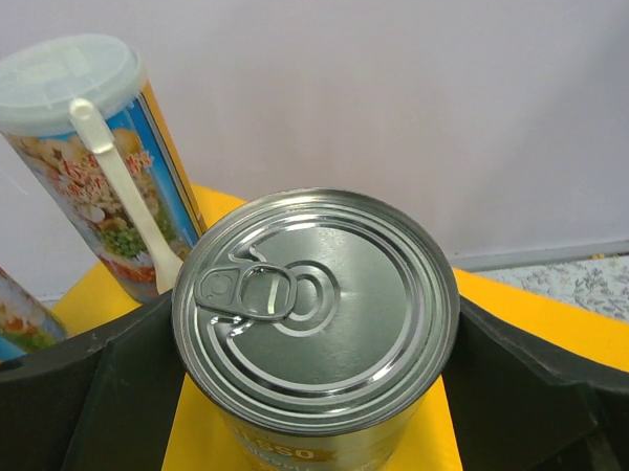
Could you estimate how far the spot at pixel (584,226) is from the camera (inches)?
That's 25.9in.
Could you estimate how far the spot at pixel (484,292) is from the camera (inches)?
That's 9.8in.
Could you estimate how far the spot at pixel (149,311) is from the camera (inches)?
That's 4.4in.
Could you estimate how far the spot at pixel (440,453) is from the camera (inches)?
That's 7.7in.
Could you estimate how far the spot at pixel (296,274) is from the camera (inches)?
That's 5.2in.
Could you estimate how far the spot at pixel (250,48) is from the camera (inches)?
That's 16.0in.
